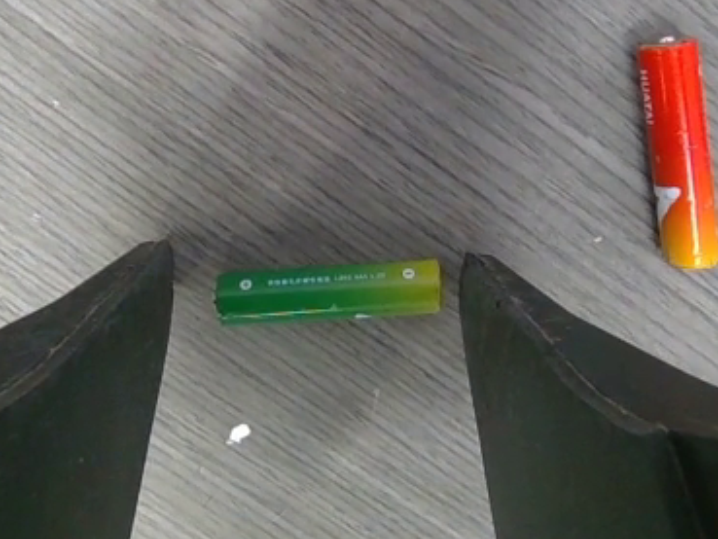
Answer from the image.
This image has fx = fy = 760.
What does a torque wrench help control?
How tightly a bolt is turned

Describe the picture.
Two dark gripper fingers are on either side of a green battery lying on a grey wood-grain surface, with a red-orange battery at the upper right.

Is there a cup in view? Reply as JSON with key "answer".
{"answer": "no"}

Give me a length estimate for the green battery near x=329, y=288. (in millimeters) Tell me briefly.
around 44mm

